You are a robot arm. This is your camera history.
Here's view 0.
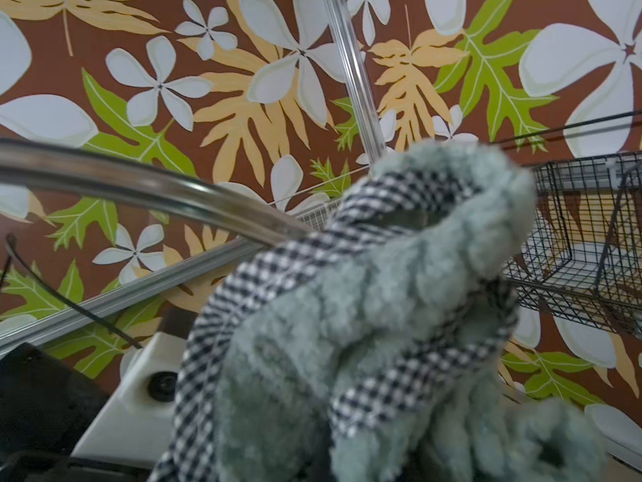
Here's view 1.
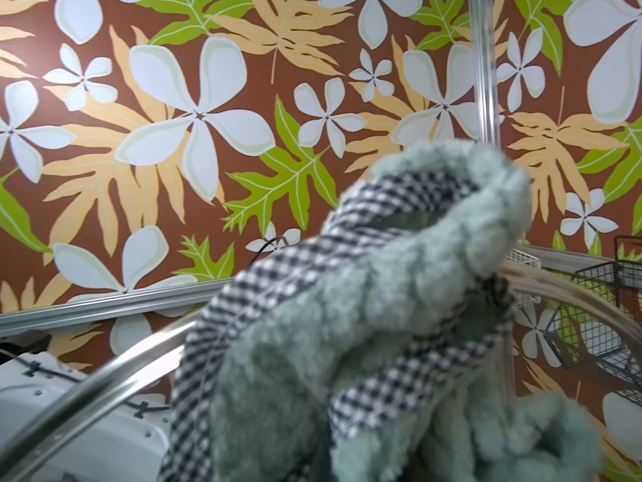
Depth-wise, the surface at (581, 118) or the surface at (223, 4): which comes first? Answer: The surface at (581, 118).
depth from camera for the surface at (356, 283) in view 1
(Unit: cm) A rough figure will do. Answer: 7 cm.
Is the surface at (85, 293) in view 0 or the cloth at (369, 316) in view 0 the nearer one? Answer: The cloth at (369, 316) in view 0.
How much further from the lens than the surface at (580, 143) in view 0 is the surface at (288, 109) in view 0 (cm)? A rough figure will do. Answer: 30 cm.
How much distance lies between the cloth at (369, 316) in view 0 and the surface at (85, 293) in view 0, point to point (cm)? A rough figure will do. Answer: 62 cm.
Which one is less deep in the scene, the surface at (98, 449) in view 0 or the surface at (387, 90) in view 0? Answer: The surface at (98, 449) in view 0.
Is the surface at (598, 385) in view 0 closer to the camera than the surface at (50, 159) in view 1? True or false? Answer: True.
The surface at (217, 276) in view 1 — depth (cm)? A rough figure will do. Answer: 64 cm.
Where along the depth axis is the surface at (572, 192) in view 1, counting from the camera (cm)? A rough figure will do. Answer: 54 cm.
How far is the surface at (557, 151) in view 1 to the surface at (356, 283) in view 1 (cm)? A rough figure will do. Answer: 67 cm.
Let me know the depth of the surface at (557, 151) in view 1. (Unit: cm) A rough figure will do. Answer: 56 cm.
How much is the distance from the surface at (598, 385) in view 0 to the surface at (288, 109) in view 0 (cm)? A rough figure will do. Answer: 69 cm.
